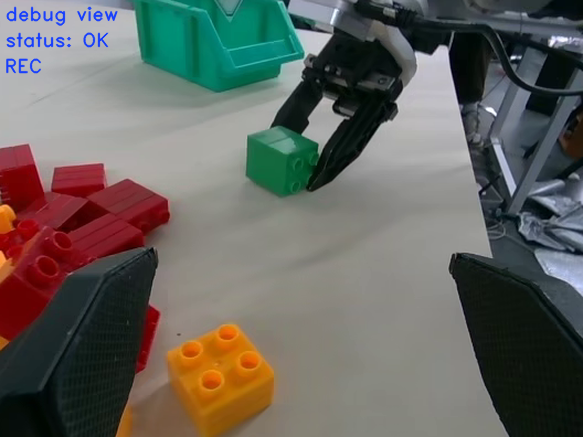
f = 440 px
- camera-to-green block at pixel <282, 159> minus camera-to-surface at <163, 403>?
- The depth offset of the green block at pixel <282, 159> relative to the surface at <163, 403> is 120 mm.
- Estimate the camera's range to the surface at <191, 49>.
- The estimated depth of the surface at <191, 49> from the camera is 439 mm.
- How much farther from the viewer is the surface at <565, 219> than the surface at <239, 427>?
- Depth-wise, the surface at <565, 219> exceeds the surface at <239, 427> by 1317 mm.
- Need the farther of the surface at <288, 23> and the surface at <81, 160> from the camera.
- Between the surface at <81, 160> and the surface at <288, 23>, the one that lies farther from the camera is the surface at <288, 23>.
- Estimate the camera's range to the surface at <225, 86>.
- By my estimate, the surface at <225, 86> is 446 mm from the camera.
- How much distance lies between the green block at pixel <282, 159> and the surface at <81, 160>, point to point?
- The segment joining the green block at pixel <282, 159> and the surface at <81, 160> has a length of 149 mm.
